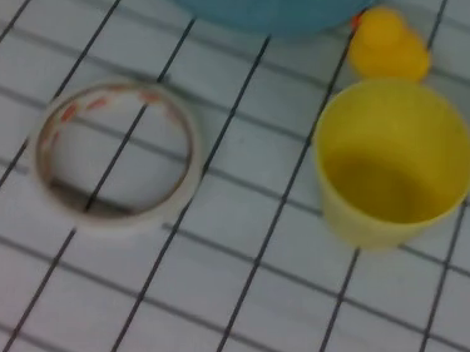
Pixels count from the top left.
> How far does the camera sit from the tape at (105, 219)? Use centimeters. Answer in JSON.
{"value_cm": 40}
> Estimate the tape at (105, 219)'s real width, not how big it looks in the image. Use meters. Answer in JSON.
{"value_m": 0.09}
